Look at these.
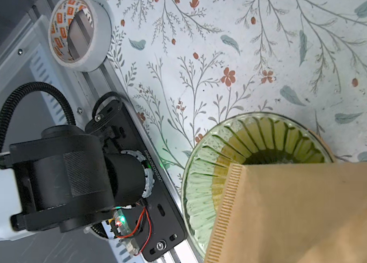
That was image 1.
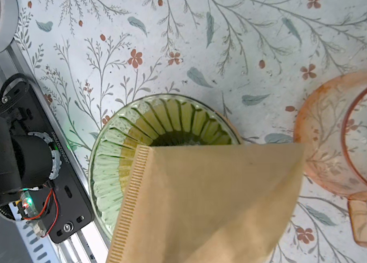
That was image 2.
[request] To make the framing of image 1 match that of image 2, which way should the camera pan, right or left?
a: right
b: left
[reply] a
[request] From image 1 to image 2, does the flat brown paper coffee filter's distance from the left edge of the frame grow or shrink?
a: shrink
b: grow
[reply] a
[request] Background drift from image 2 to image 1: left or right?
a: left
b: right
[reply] b
